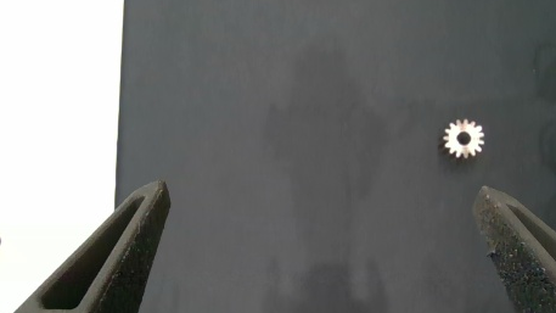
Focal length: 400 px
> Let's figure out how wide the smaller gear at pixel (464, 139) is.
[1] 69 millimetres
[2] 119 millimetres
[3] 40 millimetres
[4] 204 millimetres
[3]
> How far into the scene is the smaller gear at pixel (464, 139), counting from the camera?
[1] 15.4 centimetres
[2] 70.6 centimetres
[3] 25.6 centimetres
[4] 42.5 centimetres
[4]
